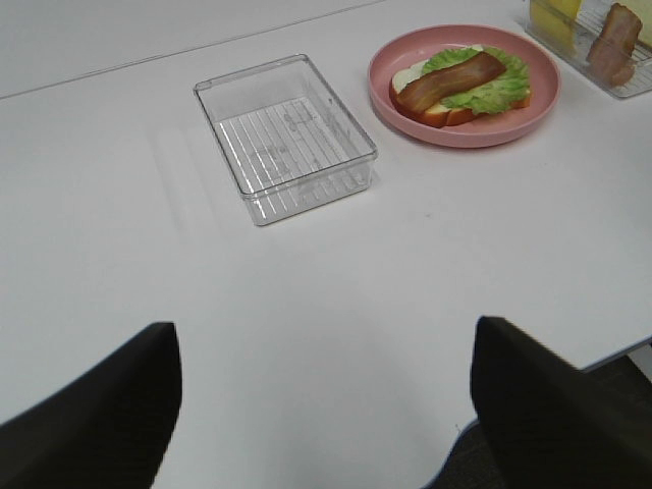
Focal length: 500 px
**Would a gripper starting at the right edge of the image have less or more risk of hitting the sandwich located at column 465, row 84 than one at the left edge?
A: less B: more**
B

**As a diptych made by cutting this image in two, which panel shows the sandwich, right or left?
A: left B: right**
B

